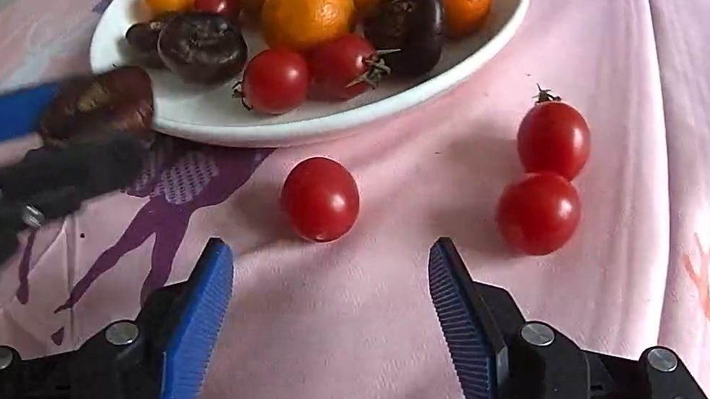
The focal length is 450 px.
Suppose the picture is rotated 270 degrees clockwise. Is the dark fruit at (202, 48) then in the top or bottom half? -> Bottom
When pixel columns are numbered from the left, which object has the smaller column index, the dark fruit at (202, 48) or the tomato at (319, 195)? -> The dark fruit
